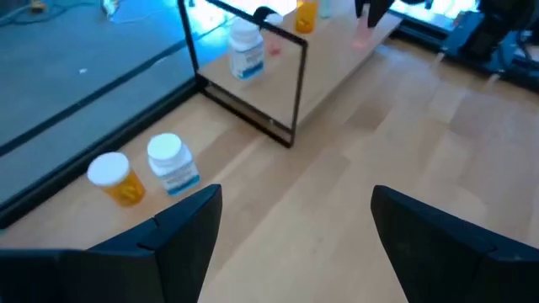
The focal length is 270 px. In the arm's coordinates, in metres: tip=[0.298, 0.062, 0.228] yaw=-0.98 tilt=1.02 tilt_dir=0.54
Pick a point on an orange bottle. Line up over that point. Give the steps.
Orange bottle: at (114, 178)
Spot straight below the gripper: below the picture
Gap right in the picture: about -0.178 m
Gap up in the picture: about 0.117 m
Picture right, in the arm's axes = (cos(yaw), sin(yaw)) = (cos(-0.98), sin(-0.98)) = (0.557, -0.830)
Picture up, in the arm's axes = (-sin(yaw), cos(yaw)) = (0.830, 0.557)
Move = gap right * picture right + gap up * picture up = -0.178 * (0.557, -0.830) + 0.117 * (0.830, 0.557) = (-0.002, 0.213) m
Target = tip + move = (0.298, 0.062) + (-0.002, 0.213) = (0.296, 0.275) m
Distance to move = sqrt((-0.002)^2 + 0.213^2) = 0.213 m
Lined up to begin with (within 0.02 m)? 0.213 >= 0.02, so no
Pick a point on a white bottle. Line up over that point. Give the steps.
White bottle: at (173, 164)
Spot straight below the gripper: below the picture
Gap right in the picture: about -0.114 m
Gap up in the picture: about 0.137 m
Picture right, in the arm's axes = (cos(yaw), sin(yaw)) = (cos(-0.98), sin(-0.98)) = (0.557, -0.830)
Picture up, in the arm's axes = (-sin(yaw), cos(yaw)) = (0.830, 0.557)
Move = gap right * picture right + gap up * picture up = -0.114 * (0.557, -0.830) + 0.137 * (0.830, 0.557) = (0.050, 0.171) m
Target = tip + move = (0.298, 0.062) + (0.050, 0.171) = (0.348, 0.233) m
Distance to move = sqrt(0.050^2 + 0.171^2) = 0.178 m
Lined up to begin with (within 0.02 m)? 0.178 >= 0.02, so no
